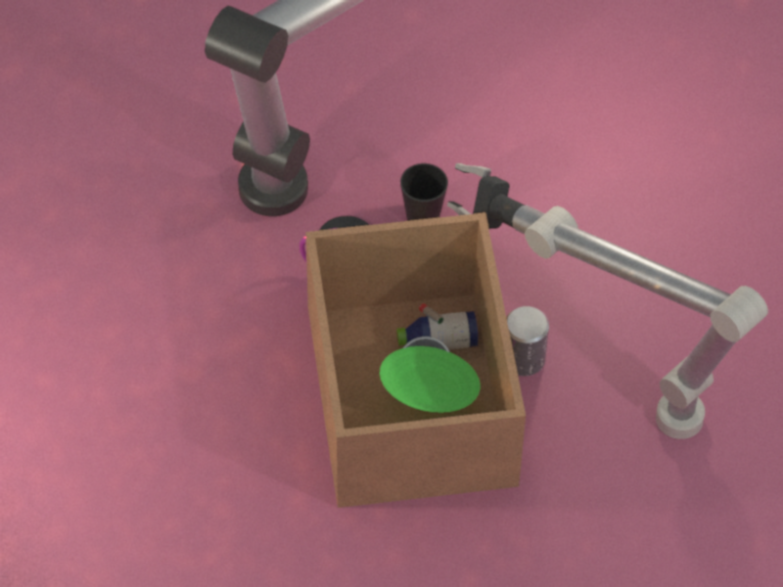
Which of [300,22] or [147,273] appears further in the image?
[147,273]

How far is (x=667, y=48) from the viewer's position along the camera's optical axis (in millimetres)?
4854

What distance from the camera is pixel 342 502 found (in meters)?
4.281

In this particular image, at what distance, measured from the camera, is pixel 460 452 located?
13.792 feet

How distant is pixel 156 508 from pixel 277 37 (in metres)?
0.790

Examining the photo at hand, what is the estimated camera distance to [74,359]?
4453 mm

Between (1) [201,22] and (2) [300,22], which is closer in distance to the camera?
(2) [300,22]

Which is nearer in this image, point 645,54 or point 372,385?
point 372,385

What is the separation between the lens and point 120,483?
431.6 centimetres

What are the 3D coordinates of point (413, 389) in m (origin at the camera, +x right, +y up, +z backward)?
(0.036, -0.159, -4.328)

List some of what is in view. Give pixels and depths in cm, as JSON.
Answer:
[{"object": "can", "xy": [529, 338], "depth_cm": 435.4}, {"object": "cup", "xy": [423, 191], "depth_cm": 462.1}]

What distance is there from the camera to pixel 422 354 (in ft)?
14.397

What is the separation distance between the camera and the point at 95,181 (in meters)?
4.668

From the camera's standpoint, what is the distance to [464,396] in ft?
14.185

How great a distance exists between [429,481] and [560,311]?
43.7 cm

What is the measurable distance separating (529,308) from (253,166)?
55.3cm

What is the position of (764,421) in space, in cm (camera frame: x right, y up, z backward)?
(62.4, -21.3, -439.7)

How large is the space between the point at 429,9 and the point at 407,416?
2.939ft
